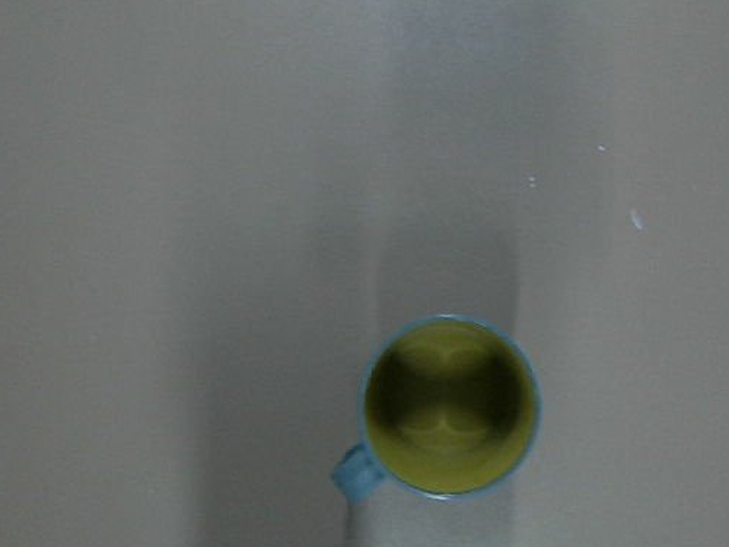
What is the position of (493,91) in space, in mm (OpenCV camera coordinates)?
(82, -116, 424)

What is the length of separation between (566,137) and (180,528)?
336mm

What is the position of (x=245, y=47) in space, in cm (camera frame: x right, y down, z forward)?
(-7.6, -14.5, 43.6)

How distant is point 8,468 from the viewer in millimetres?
421

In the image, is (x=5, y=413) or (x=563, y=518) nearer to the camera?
(x=563, y=518)

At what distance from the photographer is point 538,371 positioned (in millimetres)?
406

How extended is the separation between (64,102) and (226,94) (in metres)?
0.103

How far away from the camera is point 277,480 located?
1.345 ft

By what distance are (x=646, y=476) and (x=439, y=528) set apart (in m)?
0.128

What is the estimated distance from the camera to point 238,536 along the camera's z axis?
40.8 centimetres

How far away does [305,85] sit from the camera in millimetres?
432

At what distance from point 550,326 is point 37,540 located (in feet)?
1.099

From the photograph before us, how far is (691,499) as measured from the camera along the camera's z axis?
0.393 meters

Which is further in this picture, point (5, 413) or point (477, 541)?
point (5, 413)

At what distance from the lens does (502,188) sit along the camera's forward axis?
41.8cm

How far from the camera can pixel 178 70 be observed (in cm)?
43.8

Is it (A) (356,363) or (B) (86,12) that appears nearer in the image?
(A) (356,363)

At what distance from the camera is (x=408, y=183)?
42.2cm

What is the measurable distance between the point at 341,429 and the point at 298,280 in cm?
9.5

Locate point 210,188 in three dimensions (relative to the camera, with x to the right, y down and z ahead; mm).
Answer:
(-96, -53, 429)

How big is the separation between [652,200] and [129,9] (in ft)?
1.166
